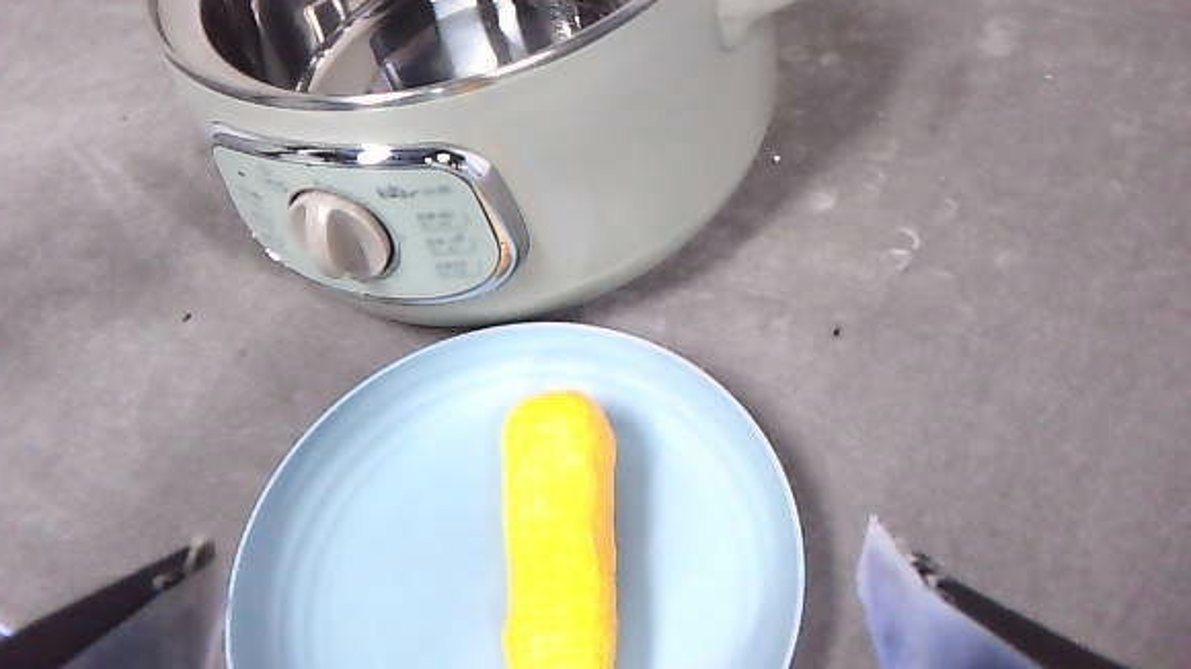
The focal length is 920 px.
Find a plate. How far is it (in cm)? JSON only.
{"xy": [366, 594], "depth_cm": 34.1}
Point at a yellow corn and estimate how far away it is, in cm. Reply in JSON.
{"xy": [559, 442], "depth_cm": 32.0}
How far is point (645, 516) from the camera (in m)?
0.34
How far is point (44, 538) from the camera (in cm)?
39.2
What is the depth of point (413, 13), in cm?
47.8
